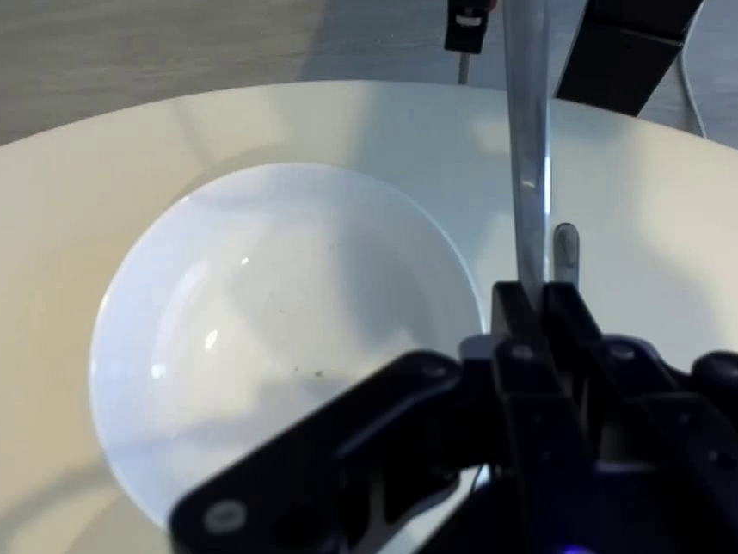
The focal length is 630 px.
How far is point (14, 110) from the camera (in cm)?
118.9
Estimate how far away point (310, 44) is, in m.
1.205
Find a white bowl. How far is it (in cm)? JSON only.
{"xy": [293, 278], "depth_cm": 33.2}
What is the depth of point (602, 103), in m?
0.583
